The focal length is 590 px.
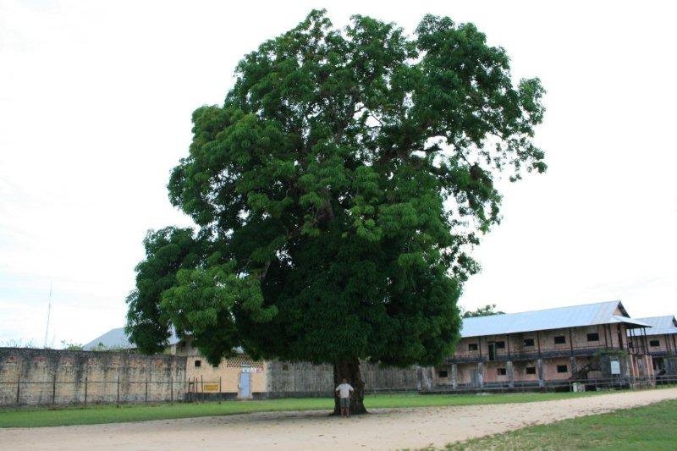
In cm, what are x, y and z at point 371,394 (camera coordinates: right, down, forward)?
(263, 1331, 4638)

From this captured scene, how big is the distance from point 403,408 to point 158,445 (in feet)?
48.4

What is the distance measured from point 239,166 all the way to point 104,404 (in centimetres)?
2003

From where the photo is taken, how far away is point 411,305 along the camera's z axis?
19141 mm

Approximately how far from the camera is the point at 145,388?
113 feet

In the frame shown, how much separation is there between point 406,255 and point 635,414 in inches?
289

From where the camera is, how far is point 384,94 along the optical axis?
67.1 feet

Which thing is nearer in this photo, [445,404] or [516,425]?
[516,425]

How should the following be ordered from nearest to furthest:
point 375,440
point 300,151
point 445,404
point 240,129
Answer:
point 375,440 < point 240,129 < point 300,151 < point 445,404

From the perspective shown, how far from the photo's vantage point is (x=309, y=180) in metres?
17.2

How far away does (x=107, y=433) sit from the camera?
49.0ft

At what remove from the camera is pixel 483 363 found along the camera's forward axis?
4875cm

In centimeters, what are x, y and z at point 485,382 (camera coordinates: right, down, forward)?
(1210, 1297, 4859)

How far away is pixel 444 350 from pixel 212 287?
874cm

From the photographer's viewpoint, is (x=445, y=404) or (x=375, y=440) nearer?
(x=375, y=440)

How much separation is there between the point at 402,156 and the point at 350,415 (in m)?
9.08

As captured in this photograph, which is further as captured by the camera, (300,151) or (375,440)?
(300,151)

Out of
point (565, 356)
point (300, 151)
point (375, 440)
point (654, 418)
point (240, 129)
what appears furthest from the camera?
point (565, 356)

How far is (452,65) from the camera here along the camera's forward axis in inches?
730

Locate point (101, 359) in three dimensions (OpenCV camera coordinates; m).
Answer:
(-13.00, 7.35, 32.41)

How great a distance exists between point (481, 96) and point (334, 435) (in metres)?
11.8

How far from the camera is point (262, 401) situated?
38.5 m

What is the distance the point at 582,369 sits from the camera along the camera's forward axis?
139 feet
